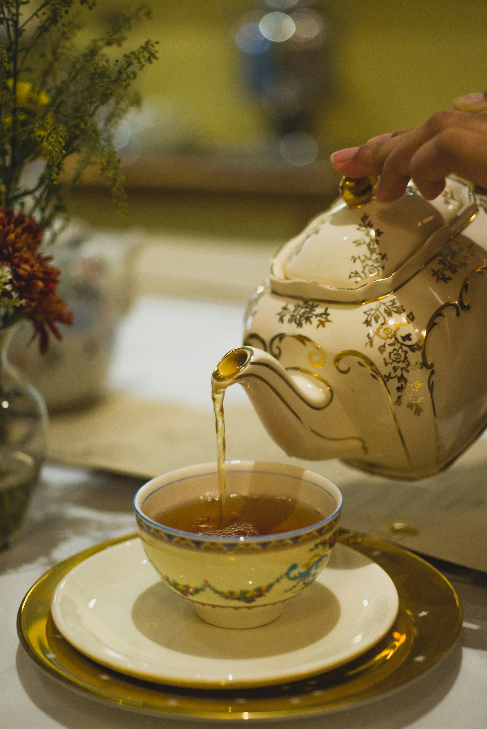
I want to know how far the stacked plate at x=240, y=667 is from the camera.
~44.5 cm

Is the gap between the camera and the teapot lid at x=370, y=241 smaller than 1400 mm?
Yes

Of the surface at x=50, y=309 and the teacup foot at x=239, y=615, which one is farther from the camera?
The surface at x=50, y=309

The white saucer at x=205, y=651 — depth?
~46.0 cm

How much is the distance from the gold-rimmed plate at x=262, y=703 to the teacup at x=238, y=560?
~6.1 cm

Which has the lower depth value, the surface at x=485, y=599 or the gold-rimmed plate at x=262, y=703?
The gold-rimmed plate at x=262, y=703

